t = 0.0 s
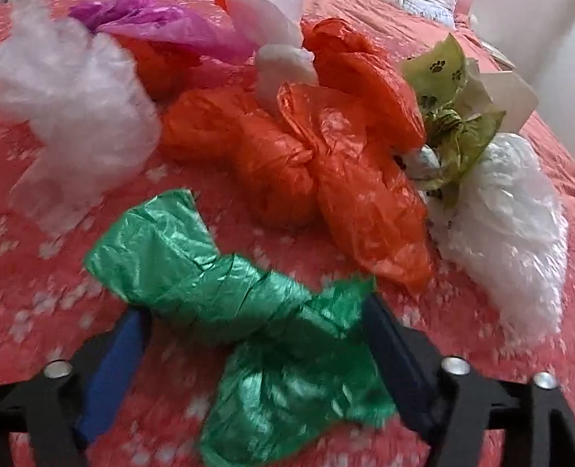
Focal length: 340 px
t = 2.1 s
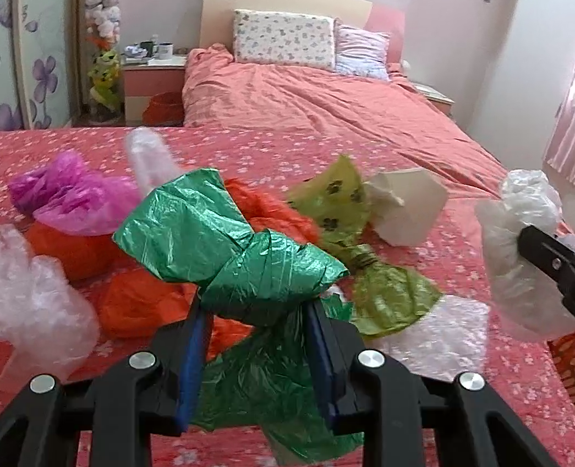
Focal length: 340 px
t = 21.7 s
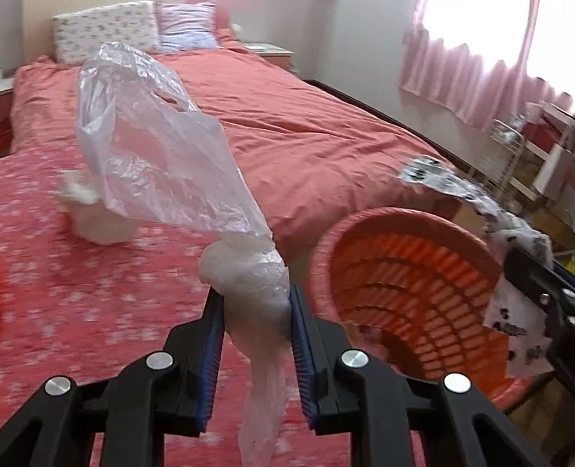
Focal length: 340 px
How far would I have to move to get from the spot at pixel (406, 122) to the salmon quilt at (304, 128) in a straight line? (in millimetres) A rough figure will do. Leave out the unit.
1714
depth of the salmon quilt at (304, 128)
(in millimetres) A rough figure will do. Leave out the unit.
1177
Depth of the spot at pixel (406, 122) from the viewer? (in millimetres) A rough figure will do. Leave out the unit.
2535
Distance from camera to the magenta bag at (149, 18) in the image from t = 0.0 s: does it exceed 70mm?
Yes.
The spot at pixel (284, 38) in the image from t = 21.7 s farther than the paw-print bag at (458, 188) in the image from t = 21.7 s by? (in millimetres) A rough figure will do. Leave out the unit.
2449
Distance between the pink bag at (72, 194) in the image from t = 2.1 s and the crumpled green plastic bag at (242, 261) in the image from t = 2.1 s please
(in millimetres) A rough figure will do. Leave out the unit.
192
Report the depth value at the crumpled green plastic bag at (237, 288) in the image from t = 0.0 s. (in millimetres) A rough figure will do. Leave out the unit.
95
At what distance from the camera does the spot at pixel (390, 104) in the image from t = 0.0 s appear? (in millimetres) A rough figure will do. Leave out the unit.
165
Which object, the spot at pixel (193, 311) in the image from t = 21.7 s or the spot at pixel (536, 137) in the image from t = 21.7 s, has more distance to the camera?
spot at pixel (536, 137) in the image from t = 21.7 s
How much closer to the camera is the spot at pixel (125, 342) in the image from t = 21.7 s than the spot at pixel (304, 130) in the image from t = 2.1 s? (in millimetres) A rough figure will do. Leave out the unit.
946
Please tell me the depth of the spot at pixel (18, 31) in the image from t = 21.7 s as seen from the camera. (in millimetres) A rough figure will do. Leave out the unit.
1322
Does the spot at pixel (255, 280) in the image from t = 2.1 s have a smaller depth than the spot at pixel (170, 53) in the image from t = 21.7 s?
Yes.
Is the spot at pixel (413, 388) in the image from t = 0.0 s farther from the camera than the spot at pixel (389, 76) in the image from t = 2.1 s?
No.
